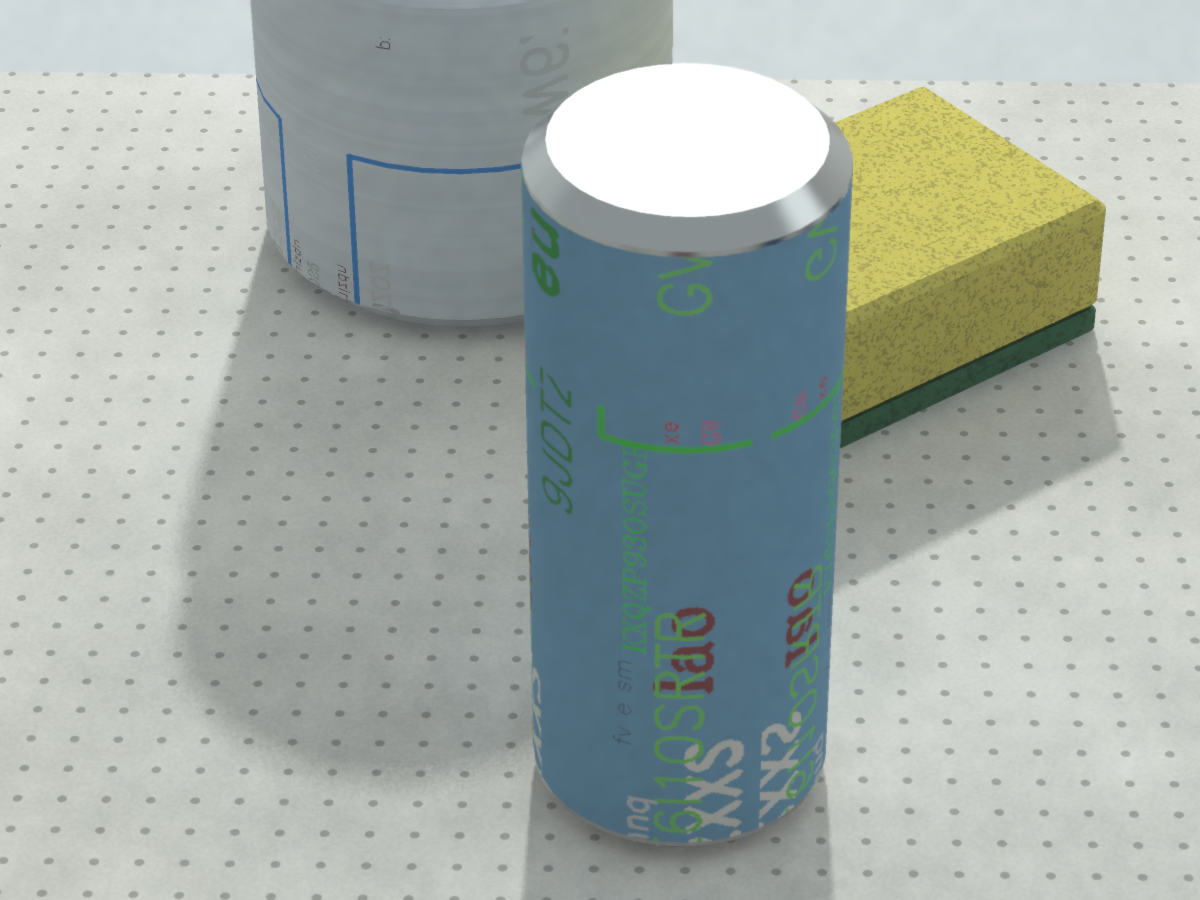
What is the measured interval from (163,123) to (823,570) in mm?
274

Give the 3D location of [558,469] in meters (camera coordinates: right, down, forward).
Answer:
(-0.007, 0.003, 0.585)

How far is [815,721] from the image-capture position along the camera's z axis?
624 millimetres

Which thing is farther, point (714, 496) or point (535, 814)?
point (535, 814)

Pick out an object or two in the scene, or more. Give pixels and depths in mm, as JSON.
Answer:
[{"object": "can", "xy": [683, 446], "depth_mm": 569}]

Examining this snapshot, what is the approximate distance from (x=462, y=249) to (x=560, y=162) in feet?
0.584

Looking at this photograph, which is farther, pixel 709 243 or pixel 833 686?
pixel 833 686

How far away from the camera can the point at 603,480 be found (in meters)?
0.578

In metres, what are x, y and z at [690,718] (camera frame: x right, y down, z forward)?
(0.015, 0.046, 0.604)

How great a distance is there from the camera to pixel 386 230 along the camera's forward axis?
73.6 cm

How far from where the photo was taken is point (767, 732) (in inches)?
24.10

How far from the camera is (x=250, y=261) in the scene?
2.542 feet

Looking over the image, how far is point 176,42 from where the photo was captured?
2.086m

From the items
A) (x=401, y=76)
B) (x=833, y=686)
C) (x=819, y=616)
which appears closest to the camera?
(x=819, y=616)

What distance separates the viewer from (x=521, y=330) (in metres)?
0.754

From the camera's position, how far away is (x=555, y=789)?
2.070 ft

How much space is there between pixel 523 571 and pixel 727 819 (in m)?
0.089

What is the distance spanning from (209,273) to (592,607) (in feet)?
0.672
